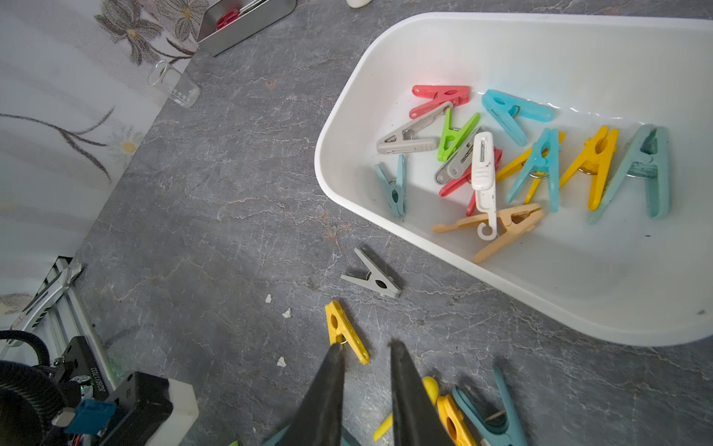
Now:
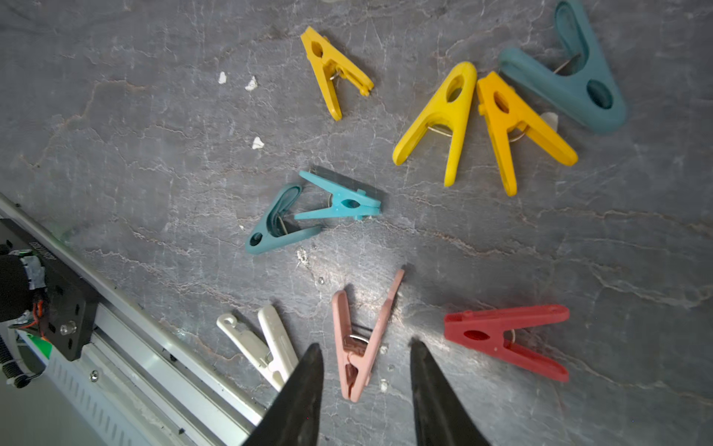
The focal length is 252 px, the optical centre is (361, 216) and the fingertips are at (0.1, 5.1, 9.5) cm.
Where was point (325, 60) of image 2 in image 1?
[338, 332]
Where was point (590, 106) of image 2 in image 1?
out of view
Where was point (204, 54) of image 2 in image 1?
[260, 275]
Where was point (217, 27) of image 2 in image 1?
[273, 260]
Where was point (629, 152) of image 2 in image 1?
out of view
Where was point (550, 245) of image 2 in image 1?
out of view
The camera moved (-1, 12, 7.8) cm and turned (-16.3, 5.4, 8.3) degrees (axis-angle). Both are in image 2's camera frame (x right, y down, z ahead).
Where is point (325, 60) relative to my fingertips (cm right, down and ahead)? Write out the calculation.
Match in image 1: (338, 332)
Lens distortion: small, but non-square pixels can throw off triangulation
Estimated depth ≈ 15.2 cm
Right of the camera ≈ -2.2 cm
Down from the camera ≈ -8.8 cm
From the fingertips = (right, down, depth) - fingertips = (-2.2, -8.8, 15.2) - (0.1, 5.1, 9.5) = (-2.3, -13.9, 5.7) cm
Would closing now pinch that exact spot? no
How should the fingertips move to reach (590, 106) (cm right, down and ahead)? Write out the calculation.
Match in image 1: out of view, so can't triangulate
Estimated depth ≈ 10.8 cm
Right of the camera ≈ 9.8 cm
Down from the camera ≈ -4.4 cm
From the fingertips = (right, down, depth) - fingertips = (9.8, -4.4, 10.8) - (0.1, 5.1, 9.5) = (9.7, -9.5, 1.3) cm
Would closing now pinch that exact spot? no
